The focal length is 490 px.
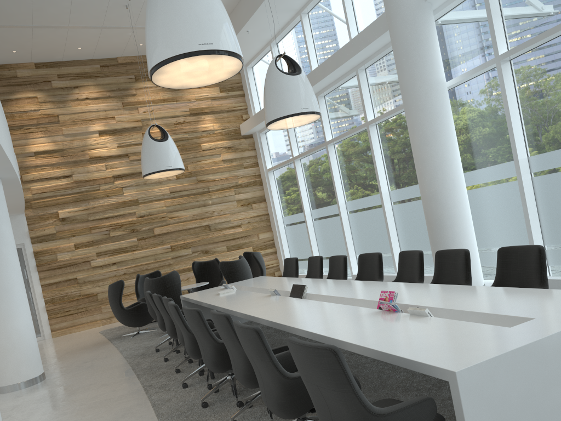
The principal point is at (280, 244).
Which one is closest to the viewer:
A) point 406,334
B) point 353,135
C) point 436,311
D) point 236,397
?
point 406,334

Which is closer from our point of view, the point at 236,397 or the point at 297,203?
the point at 236,397

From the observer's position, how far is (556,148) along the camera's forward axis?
6158 millimetres

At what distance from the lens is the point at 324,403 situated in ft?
7.97

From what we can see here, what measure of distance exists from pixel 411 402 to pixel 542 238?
5318 millimetres

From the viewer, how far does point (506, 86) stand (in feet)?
21.3

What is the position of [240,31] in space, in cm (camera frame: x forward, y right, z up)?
(1123, -93, 491)

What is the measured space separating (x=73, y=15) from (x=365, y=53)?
6119 millimetres

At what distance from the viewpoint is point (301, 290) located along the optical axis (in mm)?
5638

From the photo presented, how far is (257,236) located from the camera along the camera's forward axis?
13780mm

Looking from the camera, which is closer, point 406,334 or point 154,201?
point 406,334

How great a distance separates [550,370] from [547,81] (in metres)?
4.94

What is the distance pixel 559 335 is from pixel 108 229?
11480 millimetres

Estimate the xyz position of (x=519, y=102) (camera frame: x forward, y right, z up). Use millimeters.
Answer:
(6526, 3205, 1906)

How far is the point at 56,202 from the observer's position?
39.3 feet

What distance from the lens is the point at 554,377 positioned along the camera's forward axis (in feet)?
8.04

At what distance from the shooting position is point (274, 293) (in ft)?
19.5

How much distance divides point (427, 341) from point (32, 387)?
6255 millimetres

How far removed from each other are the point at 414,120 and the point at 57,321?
31.4 feet

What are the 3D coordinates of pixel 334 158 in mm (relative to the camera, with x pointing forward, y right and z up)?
(10890, 1210, 1927)

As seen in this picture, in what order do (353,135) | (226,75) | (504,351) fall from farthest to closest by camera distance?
(353,135)
(226,75)
(504,351)

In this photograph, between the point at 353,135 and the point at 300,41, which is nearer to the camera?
the point at 353,135

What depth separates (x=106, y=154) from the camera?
488 inches
